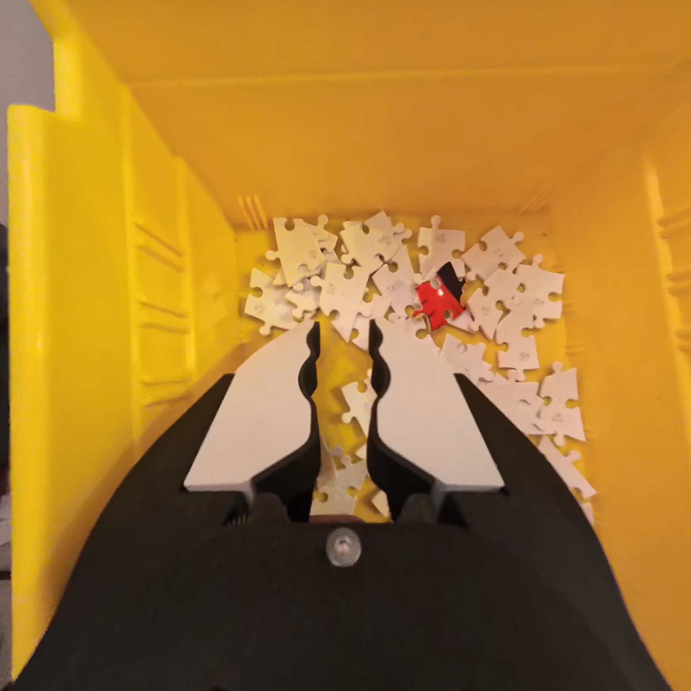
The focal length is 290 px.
Question: The yellow bin seen at column 336, row 157 — depth, in mm?
Answer: ~121 mm

Question: Estimate depth: pixel column 690, row 445. I need it in mm.
Answer: ~123 mm

Question: What's the depth to pixel column 527, row 271, in mm?
Answer: ~167 mm

Question: Say which is more distant from the camera: pixel column 486, row 248 or pixel column 420, row 347.
Answer: pixel column 486, row 248

Question: Between pixel column 177, row 375 and pixel column 609, row 305, which is nearer the lens?
Answer: pixel column 177, row 375

Question: How far is pixel column 625, row 203 from me, looking through this camera, in mm?
Answer: ~135 mm

